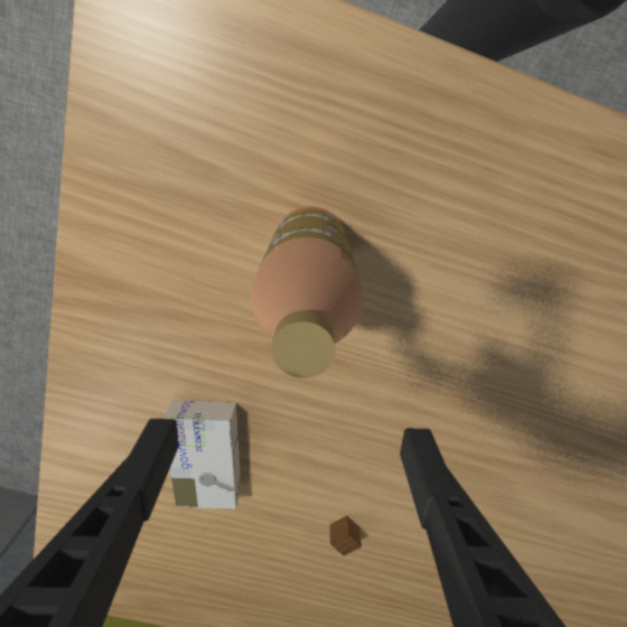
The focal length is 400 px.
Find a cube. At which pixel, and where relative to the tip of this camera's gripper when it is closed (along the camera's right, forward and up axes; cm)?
(345, 535), offset (4.6, 37.1, -23.5)

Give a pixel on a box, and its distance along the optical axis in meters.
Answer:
[205, 454], 0.439 meters

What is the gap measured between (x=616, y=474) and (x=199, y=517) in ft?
1.712

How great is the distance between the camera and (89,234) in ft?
1.236

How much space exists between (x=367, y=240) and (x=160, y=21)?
23.9 centimetres

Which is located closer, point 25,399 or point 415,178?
point 415,178

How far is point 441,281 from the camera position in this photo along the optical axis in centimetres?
39.2

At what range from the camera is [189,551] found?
1.809ft

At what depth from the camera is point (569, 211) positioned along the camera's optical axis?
1.192ft

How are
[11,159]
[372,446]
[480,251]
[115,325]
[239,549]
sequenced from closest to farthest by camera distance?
[480,251] < [115,325] < [372,446] < [239,549] < [11,159]

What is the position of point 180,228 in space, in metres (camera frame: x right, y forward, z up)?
(-0.123, 0.374, 0.078)

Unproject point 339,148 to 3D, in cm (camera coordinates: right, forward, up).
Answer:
(2.3, 34.4, 14.1)

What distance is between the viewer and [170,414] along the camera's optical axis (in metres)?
0.427

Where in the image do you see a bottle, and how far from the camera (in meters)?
(307,291), 0.209 meters

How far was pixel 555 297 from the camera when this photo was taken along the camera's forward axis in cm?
39.7

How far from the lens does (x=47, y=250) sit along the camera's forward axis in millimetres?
1347

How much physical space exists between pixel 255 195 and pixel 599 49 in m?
1.278

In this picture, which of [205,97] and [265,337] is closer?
[205,97]

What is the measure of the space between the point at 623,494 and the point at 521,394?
21.5 centimetres

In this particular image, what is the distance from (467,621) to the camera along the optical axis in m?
0.079

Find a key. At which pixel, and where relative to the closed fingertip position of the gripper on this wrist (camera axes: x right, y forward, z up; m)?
(212, 480), offset (-0.107, 0.325, -0.149)
